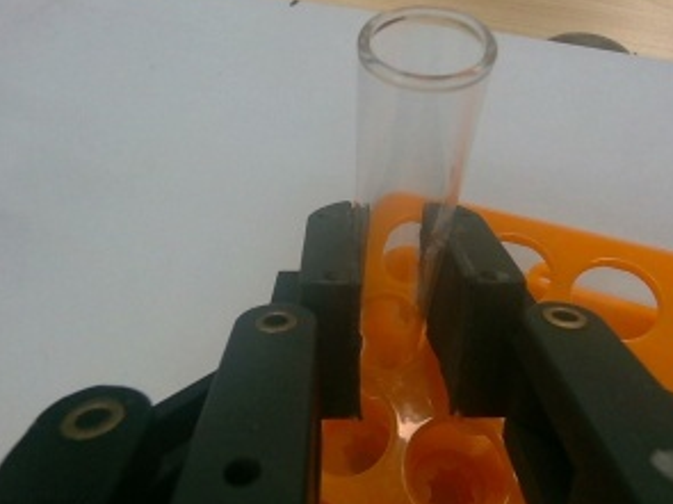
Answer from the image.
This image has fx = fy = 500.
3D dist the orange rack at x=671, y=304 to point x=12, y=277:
0.21 meters.
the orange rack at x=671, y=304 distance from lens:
0.10 meters.
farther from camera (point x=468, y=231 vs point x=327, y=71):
Point x=327, y=71.
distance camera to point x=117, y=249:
0.19 meters.
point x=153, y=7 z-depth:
0.28 meters.
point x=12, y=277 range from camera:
0.19 meters.
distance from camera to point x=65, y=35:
0.28 meters.
